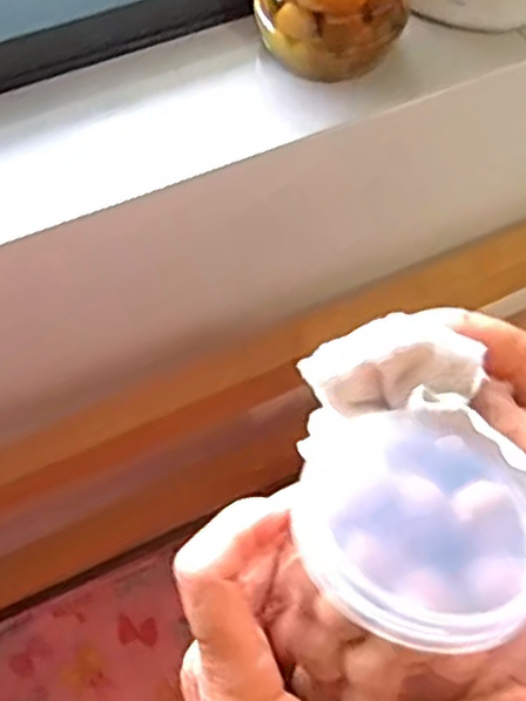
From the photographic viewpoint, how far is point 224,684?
0.249 meters

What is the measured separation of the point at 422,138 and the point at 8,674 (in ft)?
1.830

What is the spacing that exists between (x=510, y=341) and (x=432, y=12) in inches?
9.67

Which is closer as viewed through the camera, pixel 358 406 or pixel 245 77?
pixel 358 406

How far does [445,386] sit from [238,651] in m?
0.104

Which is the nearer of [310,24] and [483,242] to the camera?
[310,24]

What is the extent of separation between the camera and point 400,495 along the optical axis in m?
0.259

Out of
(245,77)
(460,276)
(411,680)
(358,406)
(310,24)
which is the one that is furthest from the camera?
(460,276)

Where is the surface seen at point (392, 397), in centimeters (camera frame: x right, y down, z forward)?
(4.3, 1.6, 28.1)

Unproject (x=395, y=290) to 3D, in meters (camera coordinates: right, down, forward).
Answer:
(0.087, -0.040, 0.551)

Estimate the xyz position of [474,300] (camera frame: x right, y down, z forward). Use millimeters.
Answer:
(143, -34, 570)

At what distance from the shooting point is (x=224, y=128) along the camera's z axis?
1.599ft

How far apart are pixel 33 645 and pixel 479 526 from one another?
1.870 feet

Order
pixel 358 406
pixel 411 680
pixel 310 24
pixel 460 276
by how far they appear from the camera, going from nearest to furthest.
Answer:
pixel 411 680, pixel 358 406, pixel 310 24, pixel 460 276

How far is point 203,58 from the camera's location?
498mm

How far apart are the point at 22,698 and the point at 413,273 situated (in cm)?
48.1

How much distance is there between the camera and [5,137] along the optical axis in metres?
0.508

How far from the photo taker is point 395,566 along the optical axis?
0.256 metres

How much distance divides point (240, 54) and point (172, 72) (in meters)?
0.045

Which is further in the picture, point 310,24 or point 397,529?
point 310,24

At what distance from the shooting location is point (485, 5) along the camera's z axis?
17.36 inches

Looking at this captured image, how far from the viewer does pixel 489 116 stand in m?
0.673

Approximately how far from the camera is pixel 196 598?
25.0 centimetres
